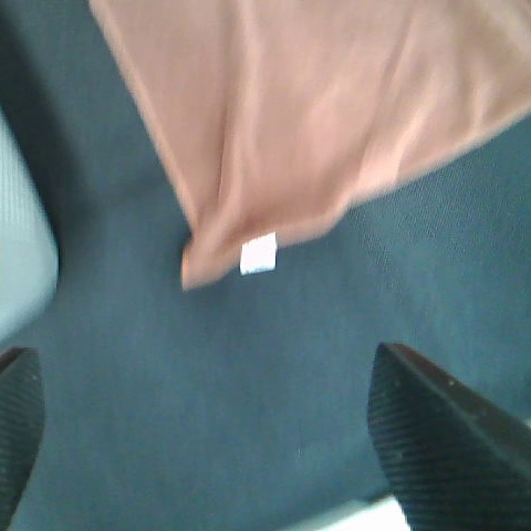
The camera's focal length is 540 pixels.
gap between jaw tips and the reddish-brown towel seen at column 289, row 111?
32.5cm
